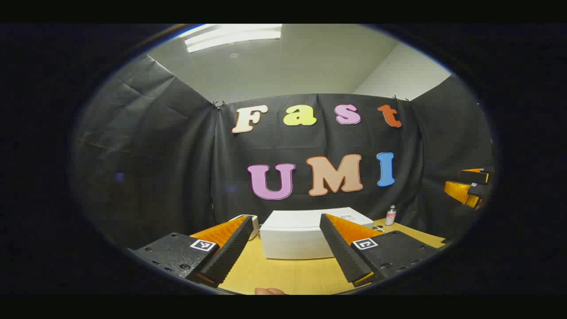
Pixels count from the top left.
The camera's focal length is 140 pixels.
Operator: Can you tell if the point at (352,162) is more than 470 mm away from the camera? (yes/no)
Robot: Yes.
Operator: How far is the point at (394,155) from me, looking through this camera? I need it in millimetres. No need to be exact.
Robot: 735 mm.
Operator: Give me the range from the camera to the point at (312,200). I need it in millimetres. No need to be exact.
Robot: 833 mm.
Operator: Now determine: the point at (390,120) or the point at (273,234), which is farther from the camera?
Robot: The point at (390,120).
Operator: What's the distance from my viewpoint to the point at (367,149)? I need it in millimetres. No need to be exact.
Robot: 809 mm.
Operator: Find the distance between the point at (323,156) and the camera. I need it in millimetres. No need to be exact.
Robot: 848 mm.
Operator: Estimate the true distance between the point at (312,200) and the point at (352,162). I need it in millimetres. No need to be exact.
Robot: 376 mm.
